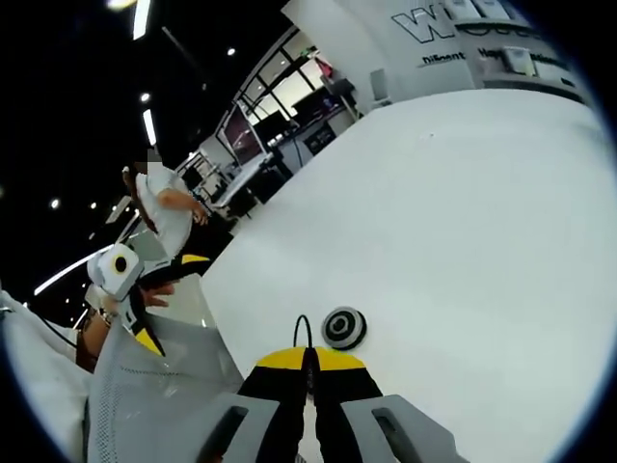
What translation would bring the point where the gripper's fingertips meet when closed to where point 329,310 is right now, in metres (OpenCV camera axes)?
(0.016, 0.010, 0.096)

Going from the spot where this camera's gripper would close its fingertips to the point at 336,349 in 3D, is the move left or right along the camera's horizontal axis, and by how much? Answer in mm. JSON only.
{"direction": "right", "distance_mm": 21}

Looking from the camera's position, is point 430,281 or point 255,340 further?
point 255,340

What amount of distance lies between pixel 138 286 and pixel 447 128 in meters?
0.69

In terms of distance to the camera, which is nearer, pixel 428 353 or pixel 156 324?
pixel 428 353

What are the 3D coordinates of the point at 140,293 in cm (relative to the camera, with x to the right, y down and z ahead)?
(-27.9, 7.8, 24.0)

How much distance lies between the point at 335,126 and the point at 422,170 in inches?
82.54

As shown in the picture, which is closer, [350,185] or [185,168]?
[350,185]

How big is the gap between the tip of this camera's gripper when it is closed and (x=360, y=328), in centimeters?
5.9

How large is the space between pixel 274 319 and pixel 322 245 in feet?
0.43

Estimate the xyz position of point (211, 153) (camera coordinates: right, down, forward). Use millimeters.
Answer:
(-2626, -2438, 4532)

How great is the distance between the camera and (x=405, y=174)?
31.6 cm

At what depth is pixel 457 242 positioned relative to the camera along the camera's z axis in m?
0.18

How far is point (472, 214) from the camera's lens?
0.18 metres

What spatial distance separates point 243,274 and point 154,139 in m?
3.63

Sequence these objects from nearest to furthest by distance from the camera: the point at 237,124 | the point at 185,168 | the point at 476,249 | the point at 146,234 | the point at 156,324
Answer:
the point at 476,249
the point at 156,324
the point at 237,124
the point at 146,234
the point at 185,168

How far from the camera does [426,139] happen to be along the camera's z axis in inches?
14.10

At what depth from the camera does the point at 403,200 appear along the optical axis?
0.27m

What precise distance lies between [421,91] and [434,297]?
73.14 inches

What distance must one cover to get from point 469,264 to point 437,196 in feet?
0.40

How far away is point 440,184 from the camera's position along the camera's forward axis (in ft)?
0.81

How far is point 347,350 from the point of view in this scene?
0.570 feet

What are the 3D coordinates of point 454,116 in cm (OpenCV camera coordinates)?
(39.1, -35.4, 36.6)

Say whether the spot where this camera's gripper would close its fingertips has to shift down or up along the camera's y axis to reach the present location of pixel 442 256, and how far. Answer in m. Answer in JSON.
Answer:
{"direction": "up", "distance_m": 0.052}

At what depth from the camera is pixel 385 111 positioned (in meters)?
0.75

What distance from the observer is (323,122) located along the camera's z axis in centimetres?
191.5

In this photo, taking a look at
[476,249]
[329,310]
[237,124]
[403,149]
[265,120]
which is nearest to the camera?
[476,249]
